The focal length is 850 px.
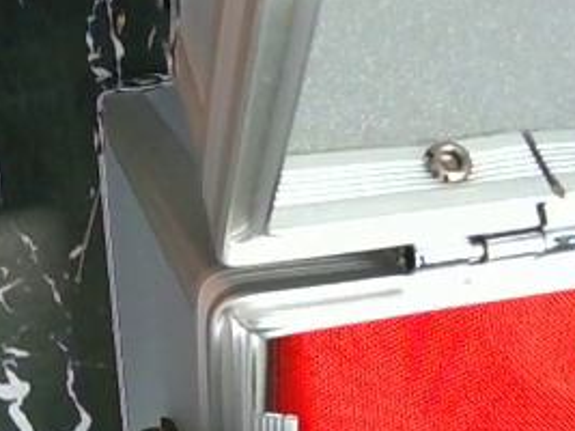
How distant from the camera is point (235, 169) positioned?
0.318 ft

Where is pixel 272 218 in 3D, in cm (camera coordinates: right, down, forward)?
(-0.2, 0.1, 10.5)

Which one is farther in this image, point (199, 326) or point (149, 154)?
point (149, 154)

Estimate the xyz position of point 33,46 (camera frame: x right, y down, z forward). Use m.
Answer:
(-0.055, -0.036, 0.186)

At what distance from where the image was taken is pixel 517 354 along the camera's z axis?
20.5cm

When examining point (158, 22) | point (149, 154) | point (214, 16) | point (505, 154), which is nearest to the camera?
point (214, 16)

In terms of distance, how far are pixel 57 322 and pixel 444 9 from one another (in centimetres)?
11.8

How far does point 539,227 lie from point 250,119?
0.045 metres

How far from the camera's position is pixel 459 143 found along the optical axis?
4.76 inches

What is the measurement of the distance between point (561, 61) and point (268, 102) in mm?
71

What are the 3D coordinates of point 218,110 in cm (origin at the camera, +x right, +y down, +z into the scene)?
(-0.8, -1.1, 9.7)

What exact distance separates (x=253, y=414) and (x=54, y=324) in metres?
0.115

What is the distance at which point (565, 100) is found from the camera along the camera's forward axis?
13.4cm

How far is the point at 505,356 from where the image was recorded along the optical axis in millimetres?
204

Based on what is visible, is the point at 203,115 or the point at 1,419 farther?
the point at 1,419

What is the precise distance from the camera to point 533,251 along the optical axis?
0.375ft

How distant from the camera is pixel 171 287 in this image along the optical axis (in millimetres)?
118

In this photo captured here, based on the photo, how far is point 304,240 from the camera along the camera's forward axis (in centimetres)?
10.5

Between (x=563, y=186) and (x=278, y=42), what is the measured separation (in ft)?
0.163

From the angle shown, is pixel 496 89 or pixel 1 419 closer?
pixel 496 89

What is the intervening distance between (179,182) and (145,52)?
73 millimetres

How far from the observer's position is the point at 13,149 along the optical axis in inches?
7.55

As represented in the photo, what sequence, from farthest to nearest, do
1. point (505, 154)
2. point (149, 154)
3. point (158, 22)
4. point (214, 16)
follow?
point (158, 22), point (149, 154), point (505, 154), point (214, 16)
